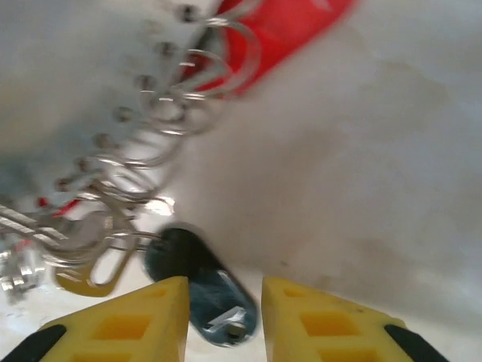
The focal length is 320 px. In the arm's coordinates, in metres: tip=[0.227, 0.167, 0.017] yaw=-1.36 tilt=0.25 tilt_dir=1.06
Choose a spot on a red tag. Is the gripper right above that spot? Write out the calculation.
Red tag: at (303, 5)
Going straight down, the gripper lands at: (231, 273)
Error right in the image ≈ 0.018 m
Error up in the image ≈ 0.077 m
Image right, in the arm's axes = (cos(yaw), sin(yaw)) = (cos(-1.36), sin(-1.36)) = (0.209, -0.978)
Image up, in the arm's axes = (-sin(yaw), cos(yaw)) = (0.978, 0.209)
Move = error right · image right + error up · image up = 0.018 · (0.209, -0.978) + 0.077 · (0.978, 0.209) = (0.079, -0.002) m
Goal = tip + move = (0.227, 0.167) + (0.079, -0.002) = (0.306, 0.165) m
Distance to move = √(0.079² + (-0.002)²) = 0.079 m
Lined up (within 0.02 m)? 0.079 ≥ 0.02, so no
